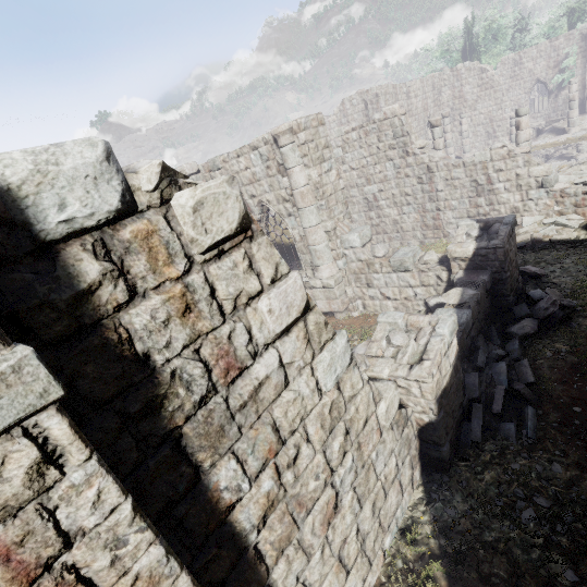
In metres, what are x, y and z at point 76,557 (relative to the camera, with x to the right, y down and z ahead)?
(-1.03, 1.25, 1.62)

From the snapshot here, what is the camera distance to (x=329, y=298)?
1196 cm

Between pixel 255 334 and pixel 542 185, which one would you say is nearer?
pixel 255 334

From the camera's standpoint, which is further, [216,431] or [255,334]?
[255,334]

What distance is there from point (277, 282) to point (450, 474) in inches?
194

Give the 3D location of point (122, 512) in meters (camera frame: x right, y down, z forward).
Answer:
(-0.89, 1.14, 1.78)

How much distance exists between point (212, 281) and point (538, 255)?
12.8 meters

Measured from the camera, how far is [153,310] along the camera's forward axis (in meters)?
2.32

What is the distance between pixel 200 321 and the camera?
259 centimetres

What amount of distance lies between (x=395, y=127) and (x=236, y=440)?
15.5 metres

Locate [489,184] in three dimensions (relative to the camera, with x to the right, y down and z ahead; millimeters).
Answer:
(7713, -4264, 13774)

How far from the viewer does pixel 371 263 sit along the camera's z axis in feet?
36.4

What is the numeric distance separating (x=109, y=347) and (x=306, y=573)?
10.7 ft

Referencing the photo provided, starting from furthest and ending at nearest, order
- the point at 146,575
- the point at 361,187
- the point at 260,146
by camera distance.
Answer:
1. the point at 361,187
2. the point at 260,146
3. the point at 146,575

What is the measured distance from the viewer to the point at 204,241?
2.57 metres

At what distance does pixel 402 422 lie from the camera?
5286mm

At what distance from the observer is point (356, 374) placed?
4.26 metres

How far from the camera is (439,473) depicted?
5.81 m

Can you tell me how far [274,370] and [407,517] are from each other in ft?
13.3

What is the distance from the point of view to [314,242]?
448 inches

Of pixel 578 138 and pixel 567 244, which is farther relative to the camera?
pixel 578 138

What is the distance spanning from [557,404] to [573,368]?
1.14 m

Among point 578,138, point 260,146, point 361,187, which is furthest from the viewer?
point 578,138
